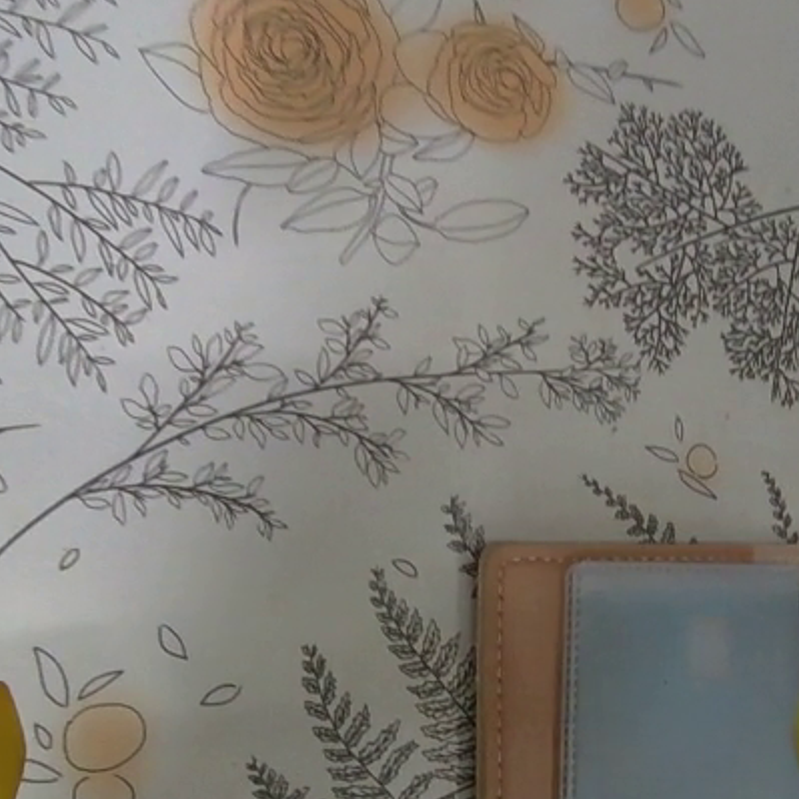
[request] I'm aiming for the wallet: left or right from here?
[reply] right
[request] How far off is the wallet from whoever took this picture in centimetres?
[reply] 15.2
